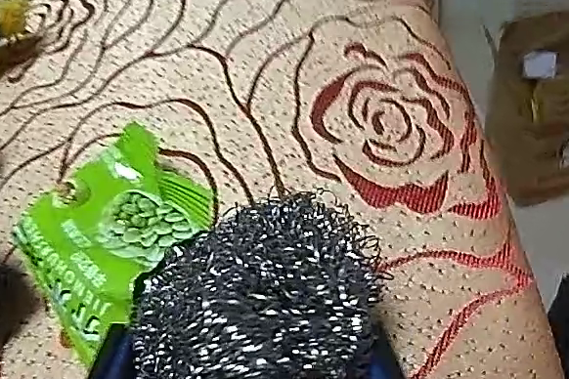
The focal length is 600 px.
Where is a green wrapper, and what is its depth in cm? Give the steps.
Position in the image: (95, 233)
Edges: (46, 298), (169, 171)
Size in pixels = sqrt((169 - 46)^2 + (298 - 171)^2) = 177 px
Real size: about 4.5 cm
Distance = focal length * real size / size in pixels = 600 * 4.5 / 177 = 15.3 cm
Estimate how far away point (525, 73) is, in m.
0.857
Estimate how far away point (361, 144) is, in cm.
17.7
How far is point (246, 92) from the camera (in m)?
0.201
